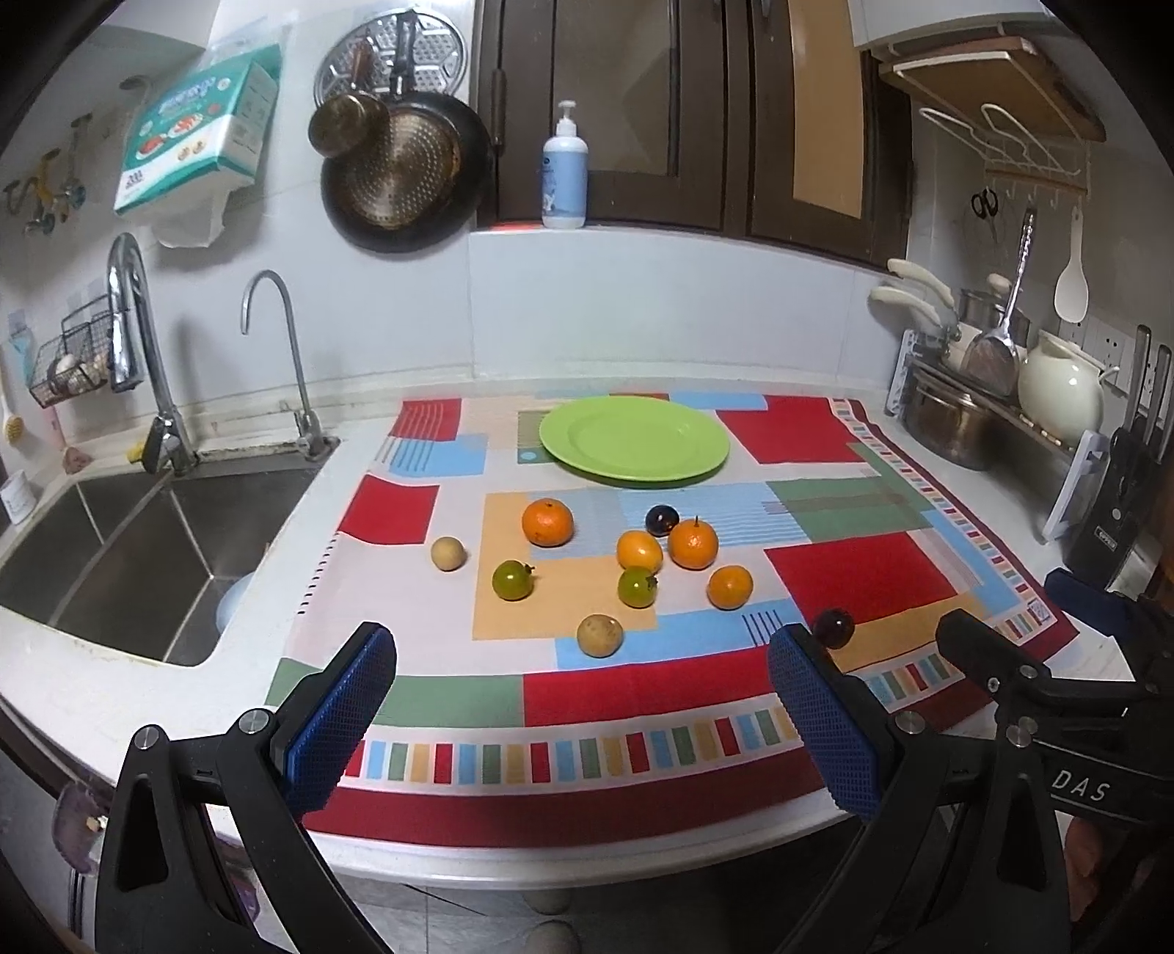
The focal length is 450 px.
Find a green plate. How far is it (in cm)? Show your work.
Pixel: (634, 438)
Edge pixels: (538, 441), (729, 441)
Apparent span = 729 − 538 = 191 px
Physical span ≈ 21.9 cm
Depth = focal length × physical span / apparent span = 450 × 21.9 / 191 = 51.6 cm
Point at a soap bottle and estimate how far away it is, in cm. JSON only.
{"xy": [565, 172], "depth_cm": 46.3}
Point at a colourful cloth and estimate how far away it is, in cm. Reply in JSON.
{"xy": [866, 573], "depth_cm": 33.7}
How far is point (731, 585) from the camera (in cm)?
29.8
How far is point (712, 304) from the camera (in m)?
0.578
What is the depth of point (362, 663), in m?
0.087
